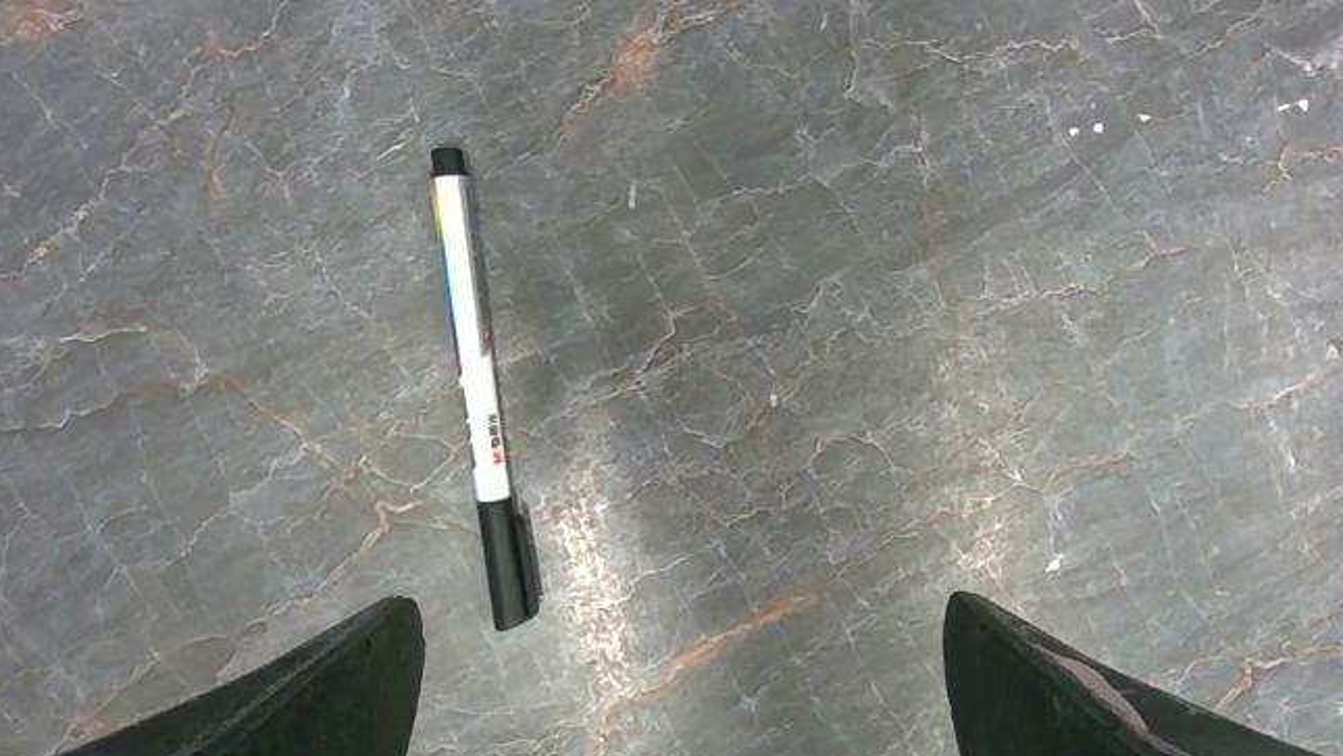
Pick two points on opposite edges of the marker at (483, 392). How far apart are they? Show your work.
Real size ~ 13.9 cm
Edge pixels: (446, 149), (519, 622)
Size in the image = sqrt((519 - 446)**2 + (622 - 149)**2) = 479 px
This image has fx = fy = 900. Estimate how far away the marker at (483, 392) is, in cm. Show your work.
Depth = focal length * real size / size in the image = 900 * 13.9 / 479 = 26.1 cm
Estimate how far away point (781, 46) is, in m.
0.251
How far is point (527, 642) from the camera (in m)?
0.289
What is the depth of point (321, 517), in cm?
27.7
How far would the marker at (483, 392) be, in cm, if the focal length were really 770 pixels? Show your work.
Depth = focal length * real size / size in the image = 770 * 13.9 / 479 = 22.3 cm
